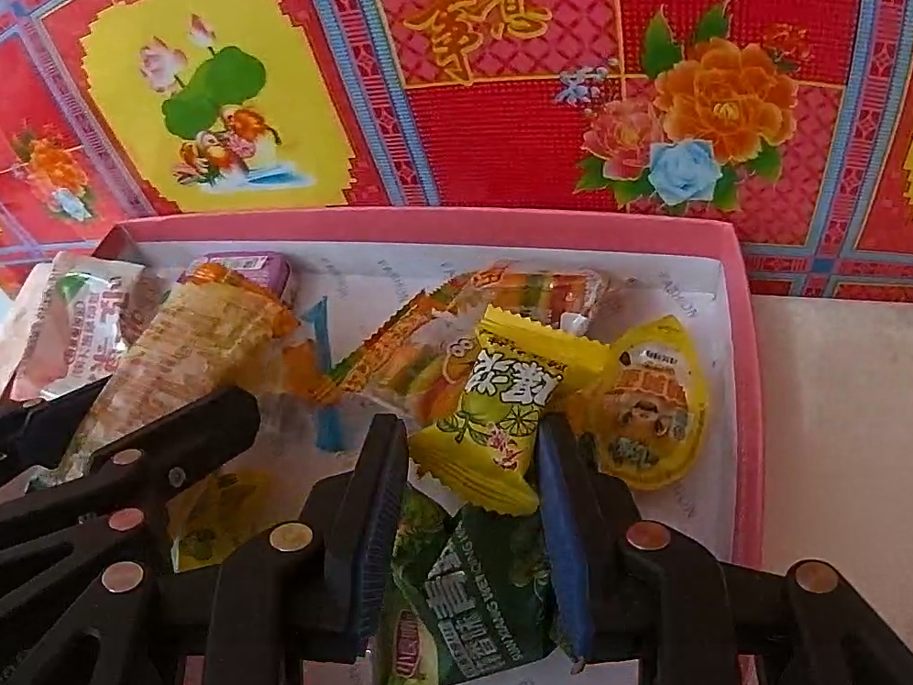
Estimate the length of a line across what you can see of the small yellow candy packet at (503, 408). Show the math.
Physical size ≈ 4.2 cm
Opposite edges: (461, 497), (543, 326)
Size in the image = sqrt((543 - 461)^2 + (497 - 326)^2) = 190 px
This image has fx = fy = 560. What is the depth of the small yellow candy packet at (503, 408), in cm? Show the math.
Distance from the camera = focal length * physical size / size in the image = 560 * 4.2 / 190 = 12.4 cm
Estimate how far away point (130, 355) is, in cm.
14.7
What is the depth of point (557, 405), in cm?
12.2
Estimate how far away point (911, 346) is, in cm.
15.3
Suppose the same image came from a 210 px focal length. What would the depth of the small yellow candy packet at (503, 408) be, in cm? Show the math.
Distance from the camera = focal length * physical size / size in the image = 210 * 4.2 / 190 = 4.6 cm
